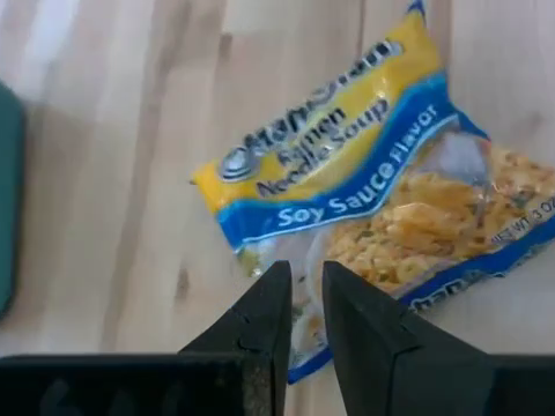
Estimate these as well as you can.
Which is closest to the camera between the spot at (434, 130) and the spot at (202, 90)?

the spot at (434, 130)

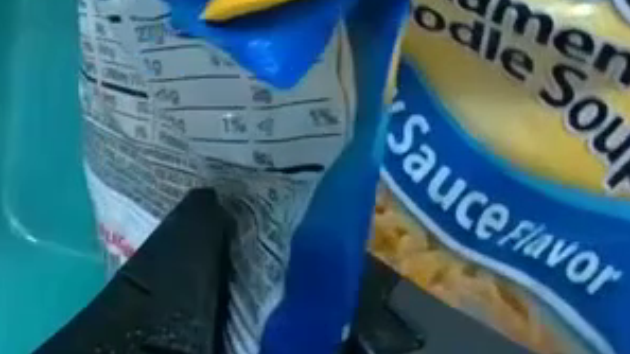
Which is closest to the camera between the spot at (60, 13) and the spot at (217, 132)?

the spot at (217, 132)

